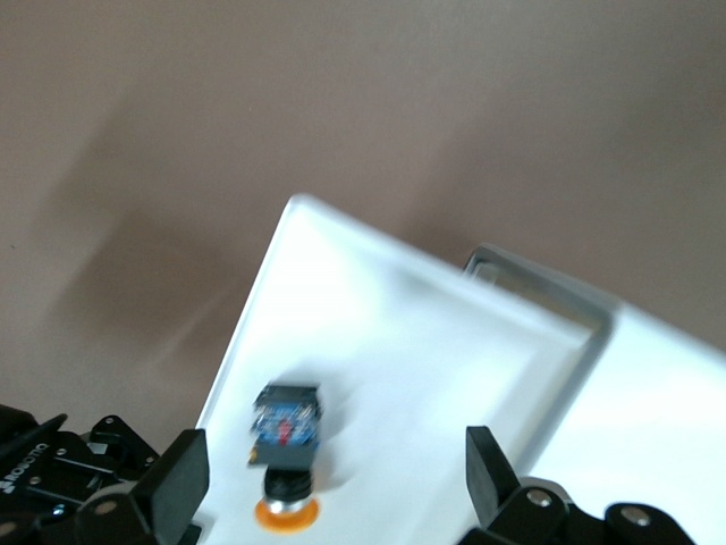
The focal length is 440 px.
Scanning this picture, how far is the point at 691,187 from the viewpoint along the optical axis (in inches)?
17.10

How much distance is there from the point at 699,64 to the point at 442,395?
40.7 cm

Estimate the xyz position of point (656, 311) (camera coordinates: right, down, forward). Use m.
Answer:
(0.307, 0.039, 0.459)

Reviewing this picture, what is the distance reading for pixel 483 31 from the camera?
0.414 meters

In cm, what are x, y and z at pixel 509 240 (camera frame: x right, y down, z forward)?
(14.8, -3.5, 45.0)

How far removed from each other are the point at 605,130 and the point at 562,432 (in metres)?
0.298

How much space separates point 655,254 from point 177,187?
49.7 centimetres

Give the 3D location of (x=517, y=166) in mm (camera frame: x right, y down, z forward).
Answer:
(152, -108, 436)

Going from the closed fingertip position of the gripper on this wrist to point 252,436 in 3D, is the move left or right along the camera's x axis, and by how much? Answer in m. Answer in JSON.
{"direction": "left", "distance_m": 0.062}

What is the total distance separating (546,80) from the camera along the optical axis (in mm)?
420

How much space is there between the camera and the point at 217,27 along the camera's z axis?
0.421 meters

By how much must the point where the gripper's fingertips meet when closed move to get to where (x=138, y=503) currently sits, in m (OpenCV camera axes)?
(-0.047, -0.001, -0.053)

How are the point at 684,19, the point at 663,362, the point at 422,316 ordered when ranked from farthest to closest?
the point at 684,19 → the point at 663,362 → the point at 422,316

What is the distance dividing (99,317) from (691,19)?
666 millimetres

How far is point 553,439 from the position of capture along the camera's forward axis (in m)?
0.293

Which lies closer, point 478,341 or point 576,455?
point 478,341

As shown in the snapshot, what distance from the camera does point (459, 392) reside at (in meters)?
0.276

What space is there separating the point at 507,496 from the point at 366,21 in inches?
16.84

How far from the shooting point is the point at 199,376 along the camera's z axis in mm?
492

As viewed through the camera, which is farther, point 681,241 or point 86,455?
point 681,241

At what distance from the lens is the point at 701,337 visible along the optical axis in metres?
0.464

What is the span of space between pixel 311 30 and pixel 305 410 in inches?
13.91

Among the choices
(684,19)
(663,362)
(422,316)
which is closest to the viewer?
(422,316)

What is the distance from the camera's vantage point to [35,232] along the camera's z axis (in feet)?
1.531

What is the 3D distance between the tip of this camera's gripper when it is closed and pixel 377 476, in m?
0.147

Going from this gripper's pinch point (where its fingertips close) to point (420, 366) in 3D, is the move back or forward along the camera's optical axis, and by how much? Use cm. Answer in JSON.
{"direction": "forward", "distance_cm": 10.6}

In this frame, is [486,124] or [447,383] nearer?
[447,383]
